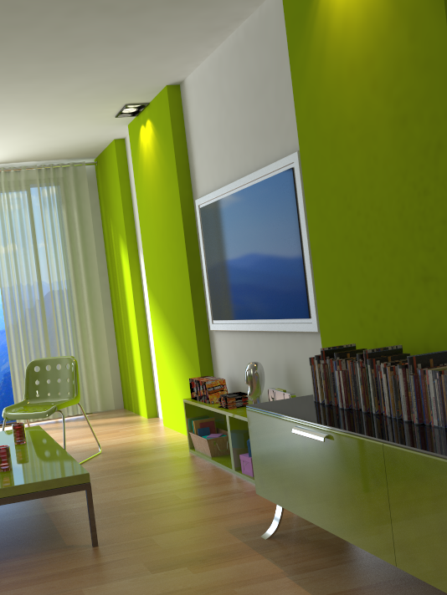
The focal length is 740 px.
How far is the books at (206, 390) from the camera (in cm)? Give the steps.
Endpoints: (190, 390), (227, 391)
Actual span: about 25.4 cm
Apparent span = sqrt((227 - 190)^2 + (391 - 390)^2) = 37 px
Distance = focal length * actual span / apparent span = 740 * 25.4 / 37 = 508.0 cm
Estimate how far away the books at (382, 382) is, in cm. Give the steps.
Endpoints: (383, 347), (391, 416)
Actual span: about 26.8 cm
Apparent span = sqrt((391 - 383)^2 + (416 - 347)^2) = 69 px
Distance = focal length * actual span / apparent span = 740 * 26.8 / 69 = 287.4 cm
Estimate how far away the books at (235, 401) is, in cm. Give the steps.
Endpoints: (219, 402), (248, 399)
Actual span: about 18.3 cm
Apparent span = sqrt((248 - 219)^2 + (402 - 399)^2) = 29 px
Distance = focal length * actual span / apparent span = 740 * 18.3 / 29 = 467.0 cm
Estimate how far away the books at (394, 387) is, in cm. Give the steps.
Endpoints: (391, 362), (398, 418)
Actual span: about 20.8 cm
Apparent span = sqrt((398 - 391)^2 + (418 - 362)^2) = 56 px
Distance = focal length * actual span / apparent span = 740 * 20.8 / 56 = 274.9 cm
